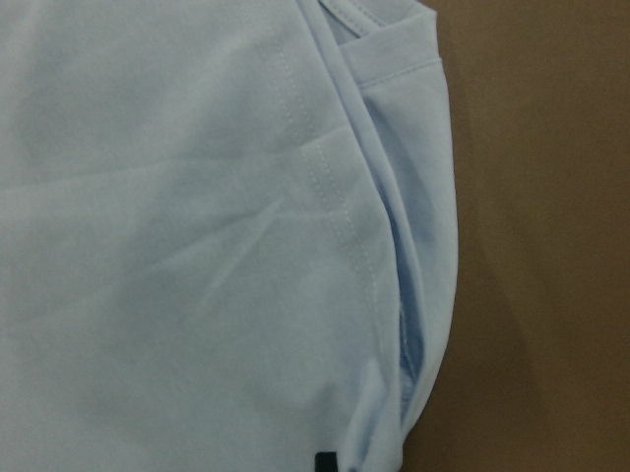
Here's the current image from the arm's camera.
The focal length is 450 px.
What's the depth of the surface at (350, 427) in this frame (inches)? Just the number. 6.1
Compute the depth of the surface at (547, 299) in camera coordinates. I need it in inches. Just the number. 6.2
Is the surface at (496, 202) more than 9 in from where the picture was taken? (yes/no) no
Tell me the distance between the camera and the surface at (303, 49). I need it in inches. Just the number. 6.5
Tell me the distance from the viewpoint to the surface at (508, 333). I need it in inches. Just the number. 6.2
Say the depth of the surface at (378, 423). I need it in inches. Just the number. 6.0
